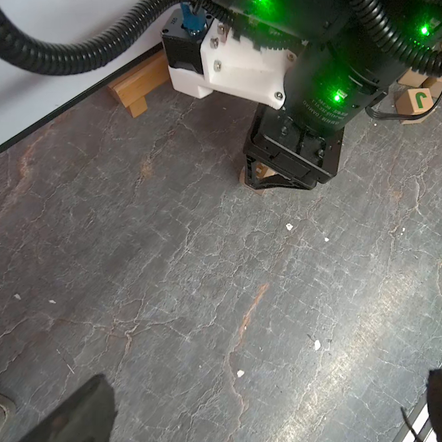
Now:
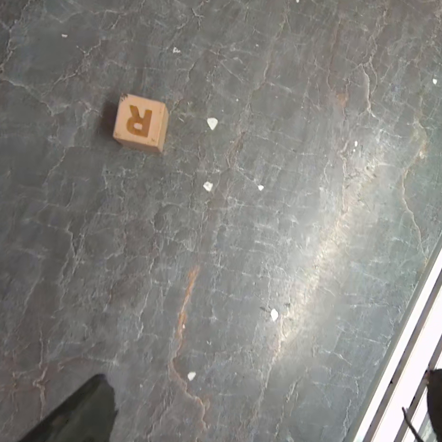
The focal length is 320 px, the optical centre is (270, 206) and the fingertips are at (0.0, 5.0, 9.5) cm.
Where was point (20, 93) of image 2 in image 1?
[188, 133]
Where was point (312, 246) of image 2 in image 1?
[357, 298]
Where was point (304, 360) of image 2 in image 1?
[334, 396]
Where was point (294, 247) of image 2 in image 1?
[343, 294]
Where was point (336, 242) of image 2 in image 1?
[377, 301]
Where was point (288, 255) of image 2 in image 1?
[337, 298]
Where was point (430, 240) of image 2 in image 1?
out of view
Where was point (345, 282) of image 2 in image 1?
[380, 338]
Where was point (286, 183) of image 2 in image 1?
[346, 242]
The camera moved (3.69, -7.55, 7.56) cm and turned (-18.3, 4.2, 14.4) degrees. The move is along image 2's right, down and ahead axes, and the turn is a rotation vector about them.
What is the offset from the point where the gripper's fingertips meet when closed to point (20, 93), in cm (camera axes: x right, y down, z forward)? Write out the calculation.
Match in image 1: (188, 133)
Lens distortion: small
Without the rotation = (188, 133) rotated by (18.3, -4.2, -14.4) degrees = (118, 41)
Shift in x = 118 - 20 = 98 px
Pixels from centre = 118 - 270 = -152 px
Depth = (focal length × move right - pixels from centre × move ahead) / shift = (320 × 3.69 - (-152) × 7.56) / 98 = (1180.8 - (-1149.12)) / 98 = 2329.92 / 98 = 23.8 cm
Right of the camera ≈ -18.6 cm
Down from the camera ≈ -7.9 cm
Offset = (right, down, depth) - fingertips = (-18.6, -7.9, 23.8) - (0.0, 5.0, 9.5) = (-18.6, -12.9, 14.3) cm
Between the fingers? no
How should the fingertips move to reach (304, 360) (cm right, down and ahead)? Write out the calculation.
Match in image 1: (334, 396)
Lens distortion: small
Without the rotation = (334, 396) rotated by (18.3, -4.2, -14.4) degrees = (332, 260)
Shift in y = 260 - 360 = -100 px
Pixels from centre = 260 - 206 = 54 px
Depth = (focal length × move down - pixels from centre × move ahead) / shift = (320 × (-7.55) - 54 × 7.56) / (-100) = (-2416 - 408.24) / (-100) = -2824.24 / (-100) = 28.2 cm
Right of the camera ≈ 3.0 cm
Down from the camera ≈ 12.7 cm
Offset = (right, down, depth) - fingertips = (3.0, 12.7, 28.2) - (0.0, 5.0, 9.5) = (3.0, 7.7, 18.7) cm
Between the fingers? no
